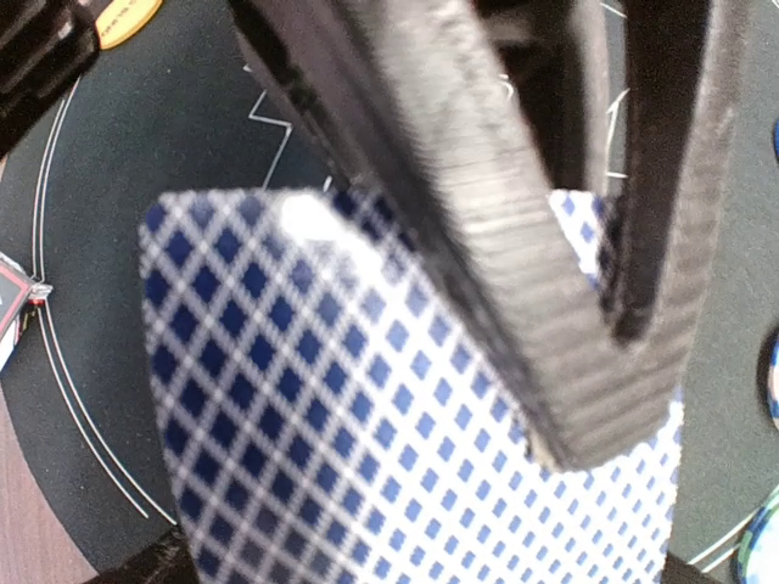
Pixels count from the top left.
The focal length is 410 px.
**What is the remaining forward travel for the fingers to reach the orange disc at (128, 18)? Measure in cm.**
12.7 centimetres.

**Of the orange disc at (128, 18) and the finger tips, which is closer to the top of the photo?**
The orange disc at (128, 18).

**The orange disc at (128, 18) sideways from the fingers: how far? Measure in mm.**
Left by 143 millimetres.

